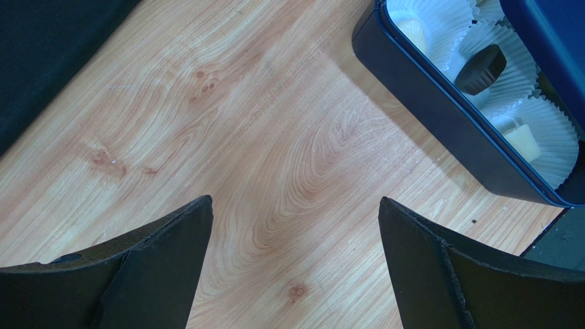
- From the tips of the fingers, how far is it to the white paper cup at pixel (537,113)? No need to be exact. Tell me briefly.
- Estimated at 8 inches.
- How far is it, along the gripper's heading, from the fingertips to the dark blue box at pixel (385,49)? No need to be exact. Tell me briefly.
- Around 4 inches to go.
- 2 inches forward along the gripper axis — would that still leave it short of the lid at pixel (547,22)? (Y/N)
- Y
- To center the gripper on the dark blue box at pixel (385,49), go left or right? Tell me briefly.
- Right, as far as I can tell.
